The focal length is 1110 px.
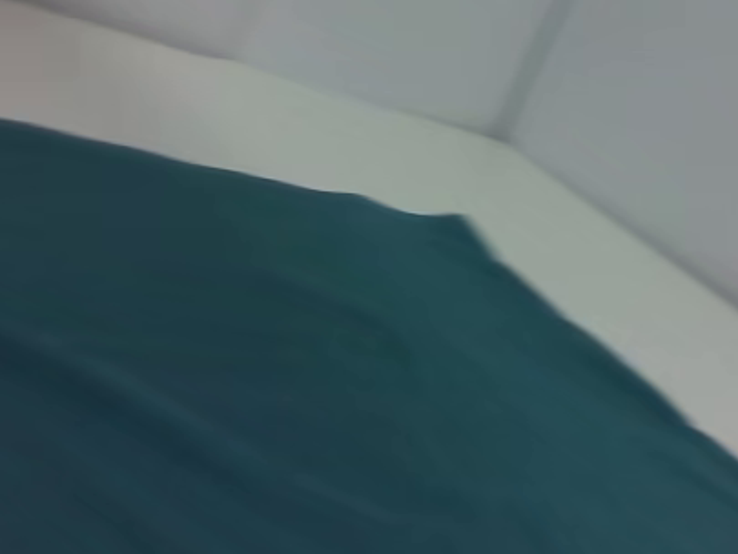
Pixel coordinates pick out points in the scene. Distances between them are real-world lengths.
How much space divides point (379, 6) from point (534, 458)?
684 millimetres

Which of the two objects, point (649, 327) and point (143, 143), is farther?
point (649, 327)

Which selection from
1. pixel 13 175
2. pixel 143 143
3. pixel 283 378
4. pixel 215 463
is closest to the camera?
pixel 215 463

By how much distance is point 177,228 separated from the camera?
2.056 ft

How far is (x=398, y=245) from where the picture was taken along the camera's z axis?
77.2cm

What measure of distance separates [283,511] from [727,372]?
1.774 feet

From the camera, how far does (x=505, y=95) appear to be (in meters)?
1.302

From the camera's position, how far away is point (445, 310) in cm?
69.7

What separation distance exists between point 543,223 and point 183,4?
0.391 meters

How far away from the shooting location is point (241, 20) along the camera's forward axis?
1.052m

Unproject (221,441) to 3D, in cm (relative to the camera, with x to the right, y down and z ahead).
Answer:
(-5.8, 6.5, 44.5)

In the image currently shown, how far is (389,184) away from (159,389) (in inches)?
18.98

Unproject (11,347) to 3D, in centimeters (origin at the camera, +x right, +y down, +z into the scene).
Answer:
(-14.0, 2.7, 44.1)

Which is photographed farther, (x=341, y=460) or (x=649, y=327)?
(x=649, y=327)

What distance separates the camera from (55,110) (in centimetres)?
72.2

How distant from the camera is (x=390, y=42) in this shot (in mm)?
1162

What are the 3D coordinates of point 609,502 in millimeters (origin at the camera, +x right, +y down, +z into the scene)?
(118, 110, 551)

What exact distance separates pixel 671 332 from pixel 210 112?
0.409 metres

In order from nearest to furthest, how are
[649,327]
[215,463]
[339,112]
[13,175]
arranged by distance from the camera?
1. [215,463]
2. [13,175]
3. [649,327]
4. [339,112]

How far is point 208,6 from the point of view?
1.027 m

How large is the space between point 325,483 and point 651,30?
0.867 metres

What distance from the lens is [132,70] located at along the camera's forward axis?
0.889 metres

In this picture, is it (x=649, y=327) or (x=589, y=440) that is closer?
(x=589, y=440)
